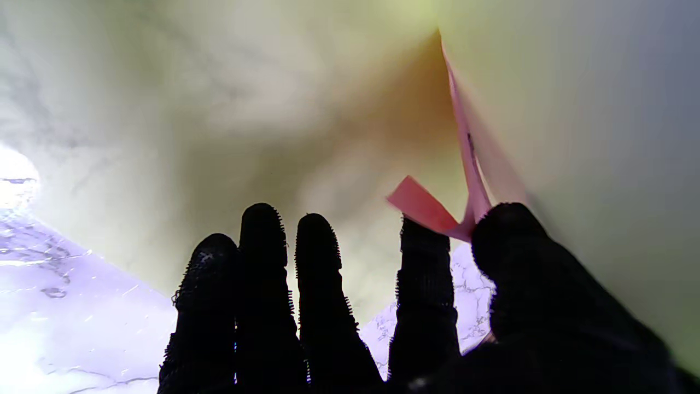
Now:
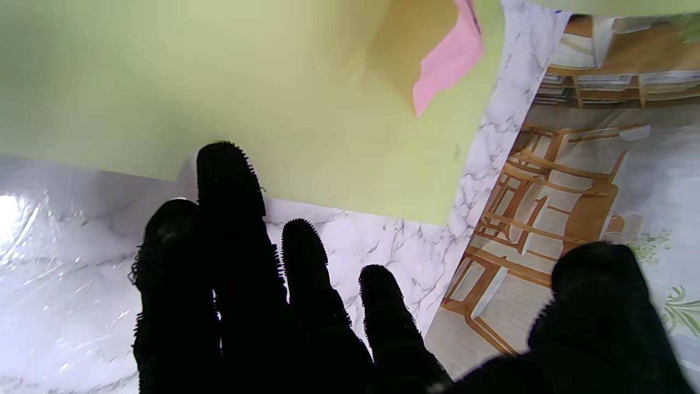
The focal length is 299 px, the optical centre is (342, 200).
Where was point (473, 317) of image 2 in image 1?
out of view
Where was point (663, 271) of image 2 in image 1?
out of view
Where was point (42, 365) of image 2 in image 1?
out of view
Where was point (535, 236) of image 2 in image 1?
out of view
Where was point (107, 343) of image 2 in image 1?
out of view
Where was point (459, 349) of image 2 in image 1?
out of view
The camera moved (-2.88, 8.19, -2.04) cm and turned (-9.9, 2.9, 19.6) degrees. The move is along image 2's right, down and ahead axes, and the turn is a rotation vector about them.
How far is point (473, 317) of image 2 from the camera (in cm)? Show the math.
In image 1: out of view, so can't triangulate
Estimated depth ≈ 56.7 cm
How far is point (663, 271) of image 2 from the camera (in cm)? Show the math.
In image 1: out of view, so can't triangulate
Estimated depth ≈ 48.4 cm
